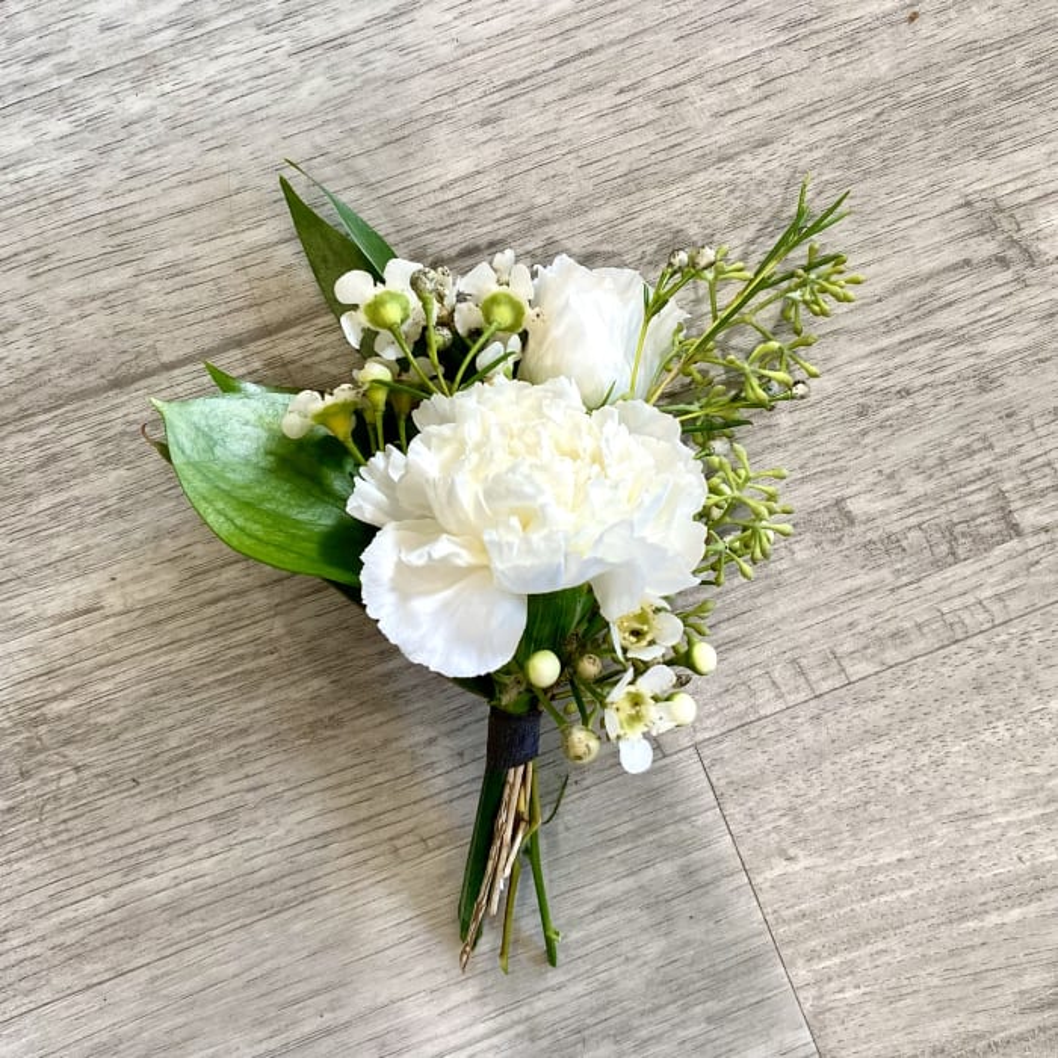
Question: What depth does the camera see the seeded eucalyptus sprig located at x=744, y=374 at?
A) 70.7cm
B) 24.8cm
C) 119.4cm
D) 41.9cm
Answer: B

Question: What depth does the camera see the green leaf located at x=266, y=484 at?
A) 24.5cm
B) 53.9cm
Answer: A

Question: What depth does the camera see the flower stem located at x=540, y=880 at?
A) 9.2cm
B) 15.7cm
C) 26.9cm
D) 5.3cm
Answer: C

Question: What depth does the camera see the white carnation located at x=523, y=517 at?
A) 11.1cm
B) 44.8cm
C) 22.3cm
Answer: C

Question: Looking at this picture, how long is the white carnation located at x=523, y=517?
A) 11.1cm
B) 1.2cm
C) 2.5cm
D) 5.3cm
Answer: D

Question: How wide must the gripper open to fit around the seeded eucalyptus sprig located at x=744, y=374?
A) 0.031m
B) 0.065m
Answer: A

